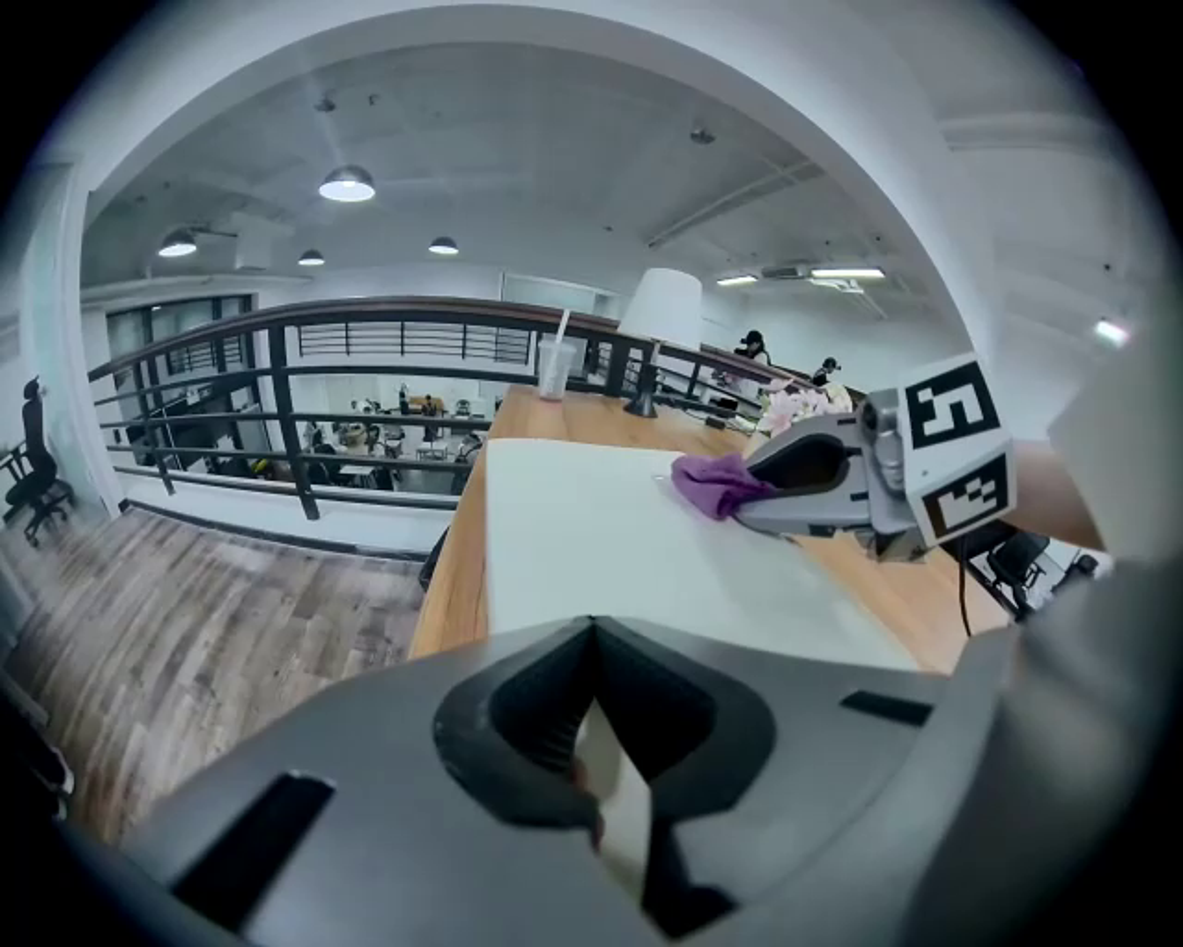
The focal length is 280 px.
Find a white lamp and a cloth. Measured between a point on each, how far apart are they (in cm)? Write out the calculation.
White lamp: pixel (662, 311), depth ≈ 59.4 cm
Cloth: pixel (716, 485), depth ≈ 21.4 cm
Difference across the image ≈ 40.0 cm
Depth difference = 59.4 − 21.4 = 38.0 cm
Straight-line distance = √(difference across the image² + depth difference²) = √(40.0² + 38.0²) = 55.2 cm
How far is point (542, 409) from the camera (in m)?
0.623
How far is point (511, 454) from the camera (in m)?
0.254
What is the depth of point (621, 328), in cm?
66.0
